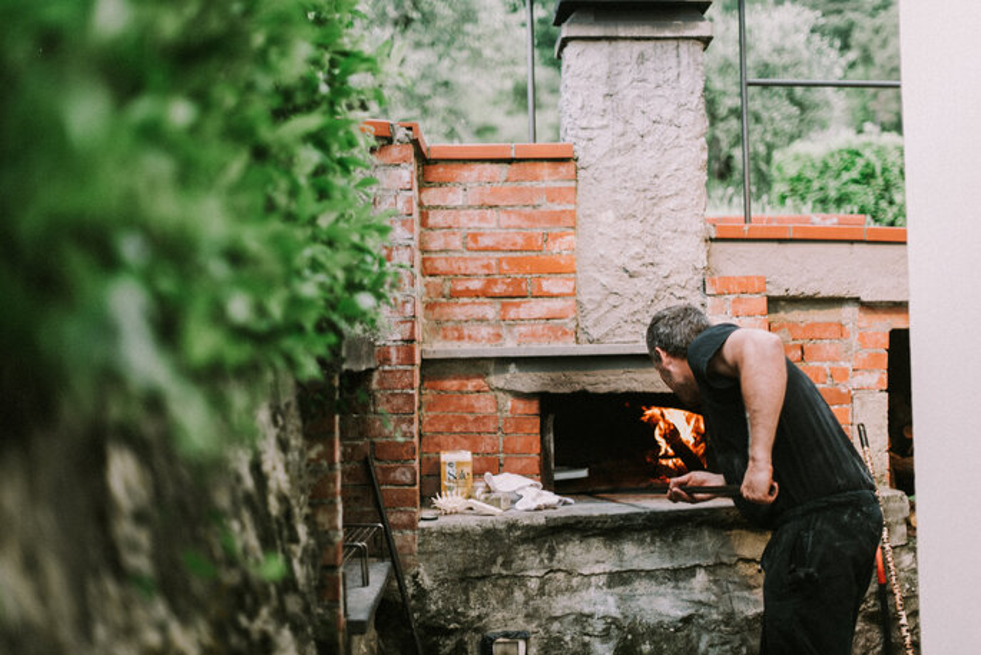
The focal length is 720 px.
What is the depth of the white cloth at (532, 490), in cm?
291.4
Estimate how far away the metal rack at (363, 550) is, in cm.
267.4
